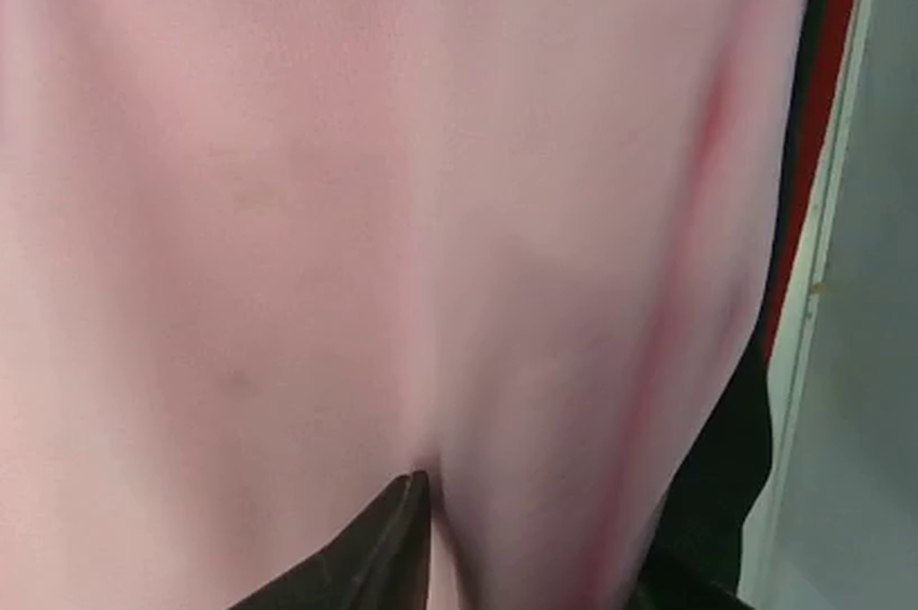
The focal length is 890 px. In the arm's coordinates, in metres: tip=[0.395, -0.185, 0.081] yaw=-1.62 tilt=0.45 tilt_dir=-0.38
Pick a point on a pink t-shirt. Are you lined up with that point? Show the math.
Pink t-shirt: pixel (216, 176)
Going straight down, the gripper lands at: (494, 494)
Gap right in the picture ≈ -0.043 m
Gap up in the picture ≈ 0.048 m
Picture right, in the arm's axes = (cos(yaw), sin(yaw)) = (cos(-1.62), sin(-1.62)) = (-0.049, -0.999)
Picture up, in the arm's axes = (-sin(yaw), cos(yaw)) = (0.999, -0.049)
Move = gap right × picture right + gap up × picture up = -0.043 × (-0.049, -0.999) + 0.048 × (0.999, -0.049) = (0.050, 0.041) m
Goal = tip + move = (0.395, -0.185) + (0.050, 0.041) = (0.445, -0.144) m
Distance to move = √(0.050² + 0.041²) = 0.065 m
Lined up (within 0.02 m)? 0.065 ≥ 0.02, so no
